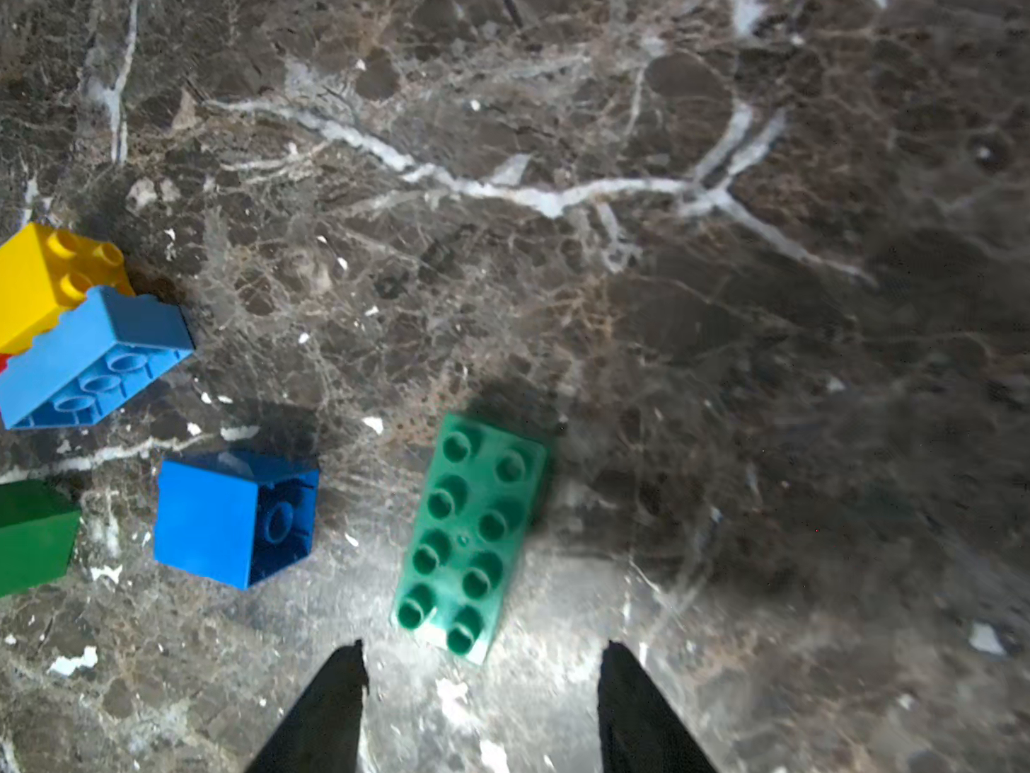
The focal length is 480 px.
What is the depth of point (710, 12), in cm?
13.6
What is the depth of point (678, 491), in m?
0.14
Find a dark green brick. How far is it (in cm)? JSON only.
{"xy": [470, 532], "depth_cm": 13.8}
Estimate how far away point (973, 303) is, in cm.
12.0
